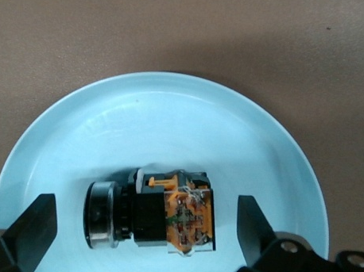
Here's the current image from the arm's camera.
Aiming the tool tip at the light blue plate at <148, 97> without moving forward requires 0 centimetres right and 6 centimetres up.
Ignoring sideways offset, the light blue plate at <148, 97> is ahead of the fingertips along the approach axis by 1 centimetre.
